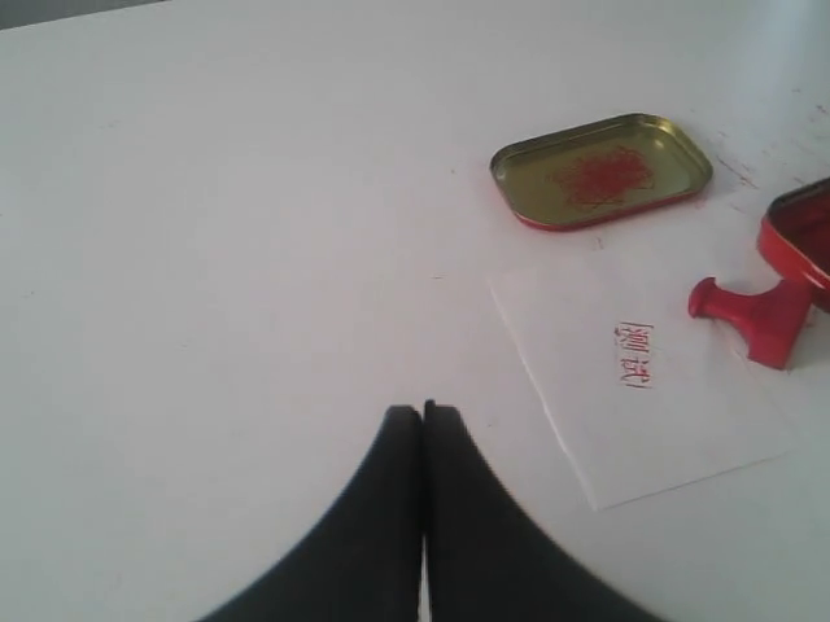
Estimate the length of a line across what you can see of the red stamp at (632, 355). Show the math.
True size ≈ 1.7 cm
Opposite edges: (617, 355), (651, 355)
Apparent size = 651 - 617 = 34 px
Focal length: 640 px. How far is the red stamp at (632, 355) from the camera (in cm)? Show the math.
Depth = focal length × true size / apparent size = 640 × 1.7 / 34 = 32.0 cm
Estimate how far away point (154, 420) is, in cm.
31.4
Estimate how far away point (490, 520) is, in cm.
7.8
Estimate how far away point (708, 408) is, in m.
0.30
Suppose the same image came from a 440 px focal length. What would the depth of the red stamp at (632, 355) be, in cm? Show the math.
Depth = focal length × true size / apparent size = 440 × 1.7 / 34 = 22.0 cm
